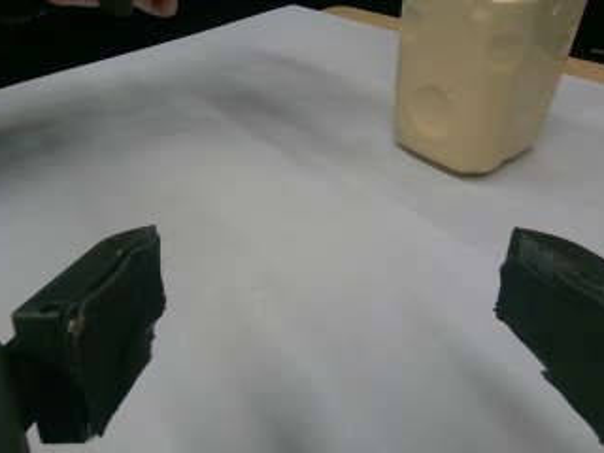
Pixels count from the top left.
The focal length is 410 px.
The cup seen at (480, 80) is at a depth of 23 centimetres.
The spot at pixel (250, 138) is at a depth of 34 centimetres.
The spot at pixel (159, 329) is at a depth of 20 centimetres.
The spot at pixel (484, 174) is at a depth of 28 centimetres.
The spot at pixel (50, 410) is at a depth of 6 centimetres.
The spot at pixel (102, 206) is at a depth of 28 centimetres.
